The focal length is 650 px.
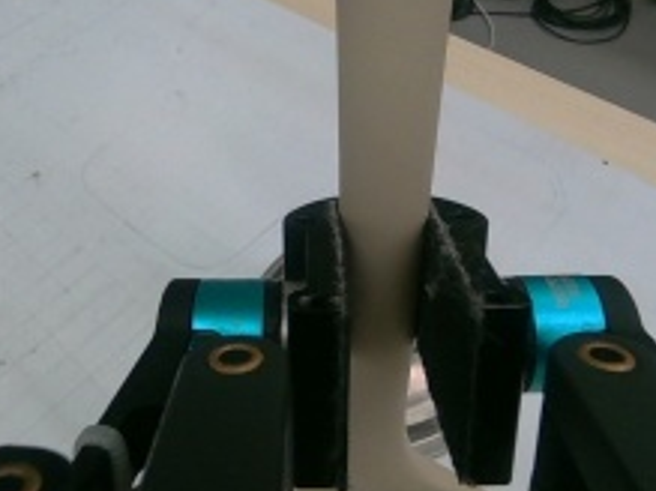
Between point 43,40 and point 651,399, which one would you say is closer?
point 651,399

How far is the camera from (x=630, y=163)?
16.78 inches

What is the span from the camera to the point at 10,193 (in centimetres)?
43.8

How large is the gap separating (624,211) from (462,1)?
136.7 centimetres

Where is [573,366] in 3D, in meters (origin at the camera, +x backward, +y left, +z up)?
(-0.068, -0.025, -0.013)

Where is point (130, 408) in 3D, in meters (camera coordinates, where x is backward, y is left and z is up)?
(-0.073, 0.022, -0.018)

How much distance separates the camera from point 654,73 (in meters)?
1.416

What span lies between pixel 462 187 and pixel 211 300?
346 mm

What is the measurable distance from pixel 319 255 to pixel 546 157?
14.50 inches

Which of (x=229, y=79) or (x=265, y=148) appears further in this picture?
(x=229, y=79)

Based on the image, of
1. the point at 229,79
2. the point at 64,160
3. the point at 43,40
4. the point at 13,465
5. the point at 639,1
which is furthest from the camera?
the point at 639,1

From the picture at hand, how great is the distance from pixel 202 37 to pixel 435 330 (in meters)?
0.488

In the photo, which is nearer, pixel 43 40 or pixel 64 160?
pixel 64 160

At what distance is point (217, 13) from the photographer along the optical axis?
547 millimetres

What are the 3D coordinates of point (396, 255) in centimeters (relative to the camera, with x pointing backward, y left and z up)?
(-10.6, -1.1, -0.2)

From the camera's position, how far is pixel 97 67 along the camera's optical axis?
20.30 inches

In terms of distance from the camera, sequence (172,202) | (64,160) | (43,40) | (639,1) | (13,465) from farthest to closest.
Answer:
(639,1) > (43,40) > (64,160) > (172,202) > (13,465)

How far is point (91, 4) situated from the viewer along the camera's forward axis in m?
0.569

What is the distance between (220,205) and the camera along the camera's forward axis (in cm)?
42.0

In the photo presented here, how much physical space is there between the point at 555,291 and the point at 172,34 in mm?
512

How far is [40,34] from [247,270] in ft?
1.057

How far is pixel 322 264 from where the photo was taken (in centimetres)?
9.0

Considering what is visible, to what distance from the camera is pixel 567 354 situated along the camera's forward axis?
70 millimetres
